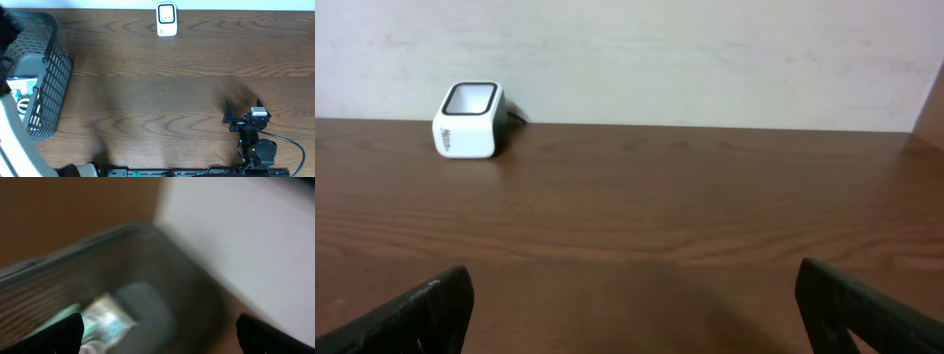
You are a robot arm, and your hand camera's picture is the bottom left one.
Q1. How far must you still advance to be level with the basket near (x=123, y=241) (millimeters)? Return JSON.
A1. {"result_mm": 296}

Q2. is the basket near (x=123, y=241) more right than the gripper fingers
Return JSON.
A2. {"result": false}

